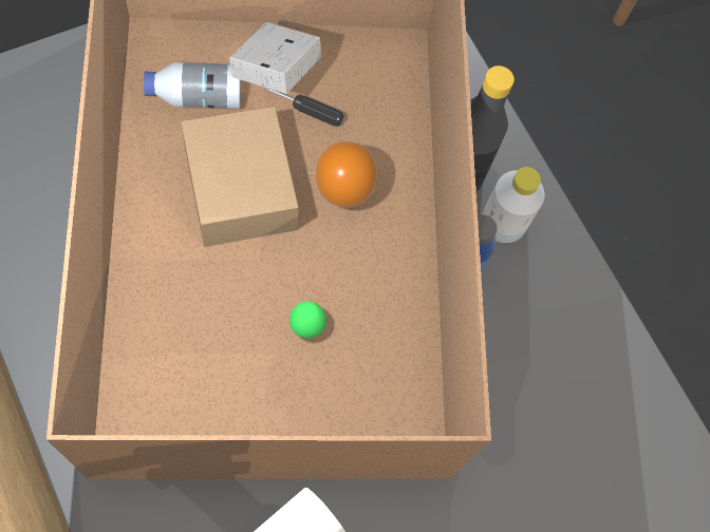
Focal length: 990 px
the ball at (x=307, y=320) depth from viewpoint: 112.3 cm
the spot at (x=298, y=431) depth from viewpoint: 111.9 cm
the box at (x=240, y=175) depth from viewpoint: 115.2 cm
the spot at (x=350, y=90) depth from viewpoint: 128.3 cm
the bottle at (x=515, y=203) depth from viewpoint: 114.1 cm
the spot at (x=203, y=231) depth from viewpoint: 114.6 cm
depth at the spot at (x=319, y=478): 110.3 cm
Euclidean the ball at (x=307, y=320)–the spot at (x=475, y=6): 129.2 cm
